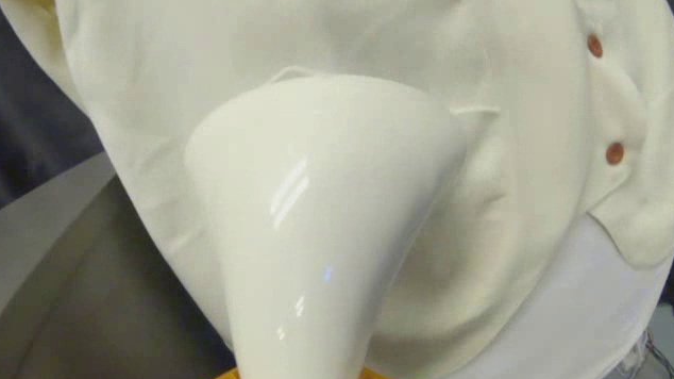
shallower of point (31,179) and point (338,358) ... point (338,358)
Distance (point (211,6), point (31,179)) ... 58 cm
sensor-to-point (534,2) distance ... 14 cm
distance between point (338,358) and point (467,50) ... 16 cm
sensor-to-point (512,59) distance ... 15 cm
point (467,50) depth ... 15 cm
